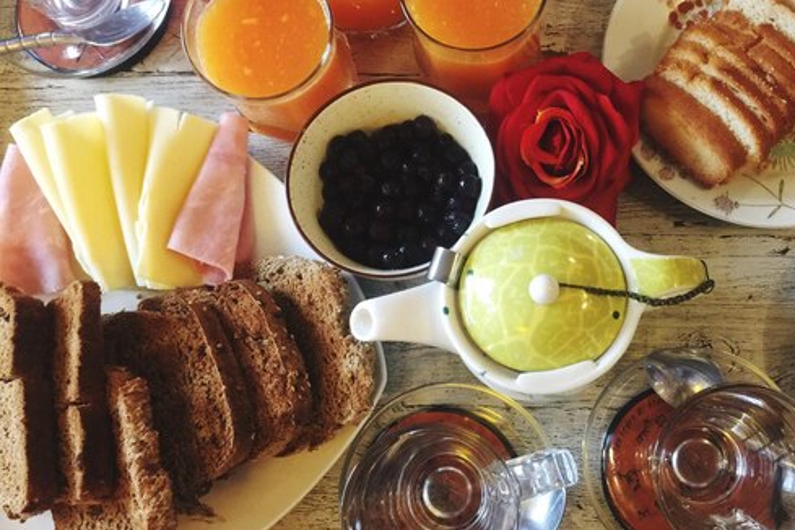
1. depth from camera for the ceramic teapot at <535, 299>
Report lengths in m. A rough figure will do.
0.61 metres
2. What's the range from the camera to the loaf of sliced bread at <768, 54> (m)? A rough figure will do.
0.71 metres
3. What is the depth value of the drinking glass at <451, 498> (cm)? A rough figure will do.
67 centimetres
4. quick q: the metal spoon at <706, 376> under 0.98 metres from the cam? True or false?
True
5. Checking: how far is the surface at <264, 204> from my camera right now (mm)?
711 millimetres
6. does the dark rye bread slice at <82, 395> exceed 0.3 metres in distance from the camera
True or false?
True
